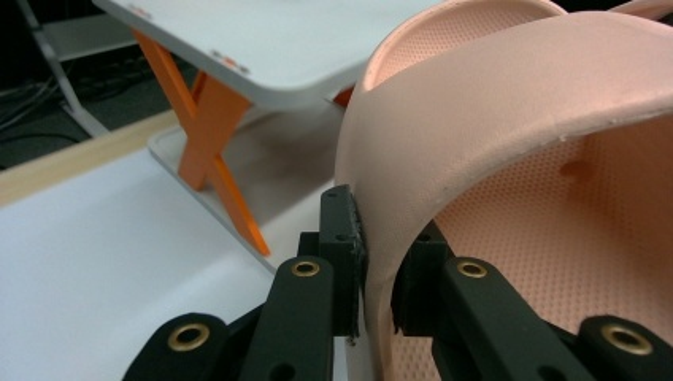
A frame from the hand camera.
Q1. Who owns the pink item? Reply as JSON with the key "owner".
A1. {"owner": "can't tell from the photo"}

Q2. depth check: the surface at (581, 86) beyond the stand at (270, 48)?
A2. no

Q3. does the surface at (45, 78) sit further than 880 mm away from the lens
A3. yes

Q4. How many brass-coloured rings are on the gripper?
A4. There are four brass-coloured rings on the gripper.

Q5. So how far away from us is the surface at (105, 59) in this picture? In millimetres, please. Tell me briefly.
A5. It's 1903 mm away.

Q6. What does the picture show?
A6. A black gripper holds the edge of a peach-pink, clog-like item beside a small white table with crossed orange legs.

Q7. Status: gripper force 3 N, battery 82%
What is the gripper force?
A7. The gripper force is 3 N.

